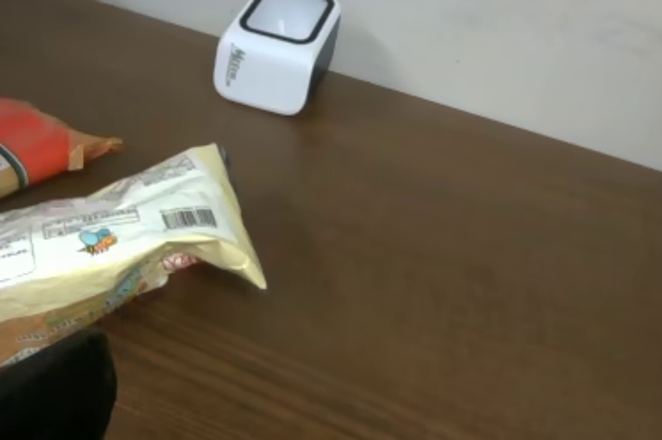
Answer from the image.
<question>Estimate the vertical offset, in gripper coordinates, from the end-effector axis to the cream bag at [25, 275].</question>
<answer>down by 3.3 inches</answer>
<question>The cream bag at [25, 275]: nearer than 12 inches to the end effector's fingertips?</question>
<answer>yep</answer>
